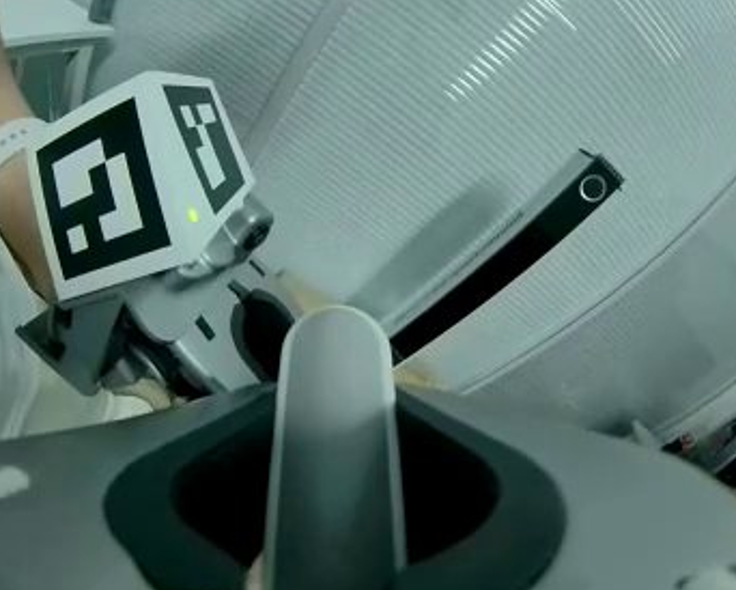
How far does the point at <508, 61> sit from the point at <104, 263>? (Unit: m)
0.903 meters.

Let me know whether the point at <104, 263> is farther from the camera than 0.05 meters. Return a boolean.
True

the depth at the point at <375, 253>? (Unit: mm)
1041 millimeters.

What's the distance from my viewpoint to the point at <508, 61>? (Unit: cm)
65.0 centimeters.

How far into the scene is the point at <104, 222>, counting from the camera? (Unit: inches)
3.8 inches.

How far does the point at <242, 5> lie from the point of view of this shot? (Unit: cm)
59.8 centimeters.

